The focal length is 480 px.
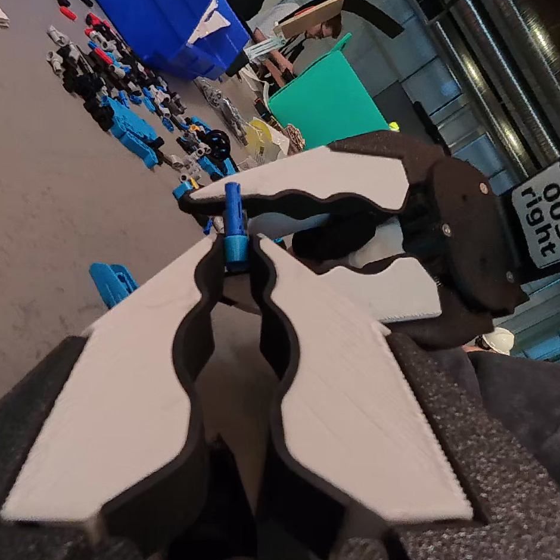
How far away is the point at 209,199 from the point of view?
0.154m

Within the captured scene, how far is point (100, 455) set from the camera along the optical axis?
0.226 ft

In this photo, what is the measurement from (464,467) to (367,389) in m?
0.019

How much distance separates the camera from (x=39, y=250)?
0.203 metres

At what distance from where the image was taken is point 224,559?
185 millimetres

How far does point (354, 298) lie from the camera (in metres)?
0.174

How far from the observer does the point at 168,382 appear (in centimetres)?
8.2

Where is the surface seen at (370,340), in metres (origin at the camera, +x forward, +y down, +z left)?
(0.095, 0.012, -0.017)

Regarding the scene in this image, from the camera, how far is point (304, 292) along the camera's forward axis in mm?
109

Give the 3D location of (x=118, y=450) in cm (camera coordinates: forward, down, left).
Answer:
(7.0, 2.6, 2.5)

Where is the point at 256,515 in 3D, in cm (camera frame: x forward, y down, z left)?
(22.9, 11.4, 1.3)

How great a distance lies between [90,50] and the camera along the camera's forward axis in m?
0.401

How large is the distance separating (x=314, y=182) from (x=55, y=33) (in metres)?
0.283

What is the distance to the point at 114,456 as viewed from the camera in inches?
2.72
